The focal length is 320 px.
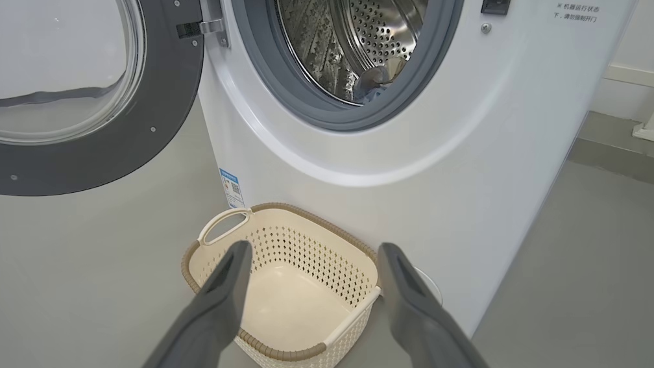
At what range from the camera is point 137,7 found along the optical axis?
0.391 m

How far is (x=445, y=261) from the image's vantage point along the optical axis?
41.6 cm

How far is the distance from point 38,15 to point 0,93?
0.100m

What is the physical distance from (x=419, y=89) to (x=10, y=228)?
97.2 cm

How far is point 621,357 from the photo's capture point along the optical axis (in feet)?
1.535

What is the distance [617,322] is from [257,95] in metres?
0.685

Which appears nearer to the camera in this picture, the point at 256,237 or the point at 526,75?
the point at 526,75

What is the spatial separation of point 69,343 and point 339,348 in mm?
453

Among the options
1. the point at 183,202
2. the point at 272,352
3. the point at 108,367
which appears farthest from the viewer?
the point at 183,202

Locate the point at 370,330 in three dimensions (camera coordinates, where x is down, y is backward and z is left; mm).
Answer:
(235, -506, -70)

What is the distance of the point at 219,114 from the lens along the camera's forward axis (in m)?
0.578

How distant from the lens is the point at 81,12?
35.8 centimetres

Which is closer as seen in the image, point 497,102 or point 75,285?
point 497,102

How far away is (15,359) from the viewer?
44.6cm

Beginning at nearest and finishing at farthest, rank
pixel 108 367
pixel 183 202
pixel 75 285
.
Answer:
pixel 108 367 < pixel 75 285 < pixel 183 202

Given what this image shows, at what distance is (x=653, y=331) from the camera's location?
19.71 inches

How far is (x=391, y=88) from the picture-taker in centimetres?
36.9

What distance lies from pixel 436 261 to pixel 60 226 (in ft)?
2.777

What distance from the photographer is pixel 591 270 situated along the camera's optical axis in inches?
24.13

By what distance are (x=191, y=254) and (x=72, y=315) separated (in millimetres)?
277

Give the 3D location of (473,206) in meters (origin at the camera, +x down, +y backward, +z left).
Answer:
(0.024, -0.357, -0.159)

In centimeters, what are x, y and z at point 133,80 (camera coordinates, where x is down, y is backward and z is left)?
(-14.3, -42.7, 26.8)

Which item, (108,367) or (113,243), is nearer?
(108,367)
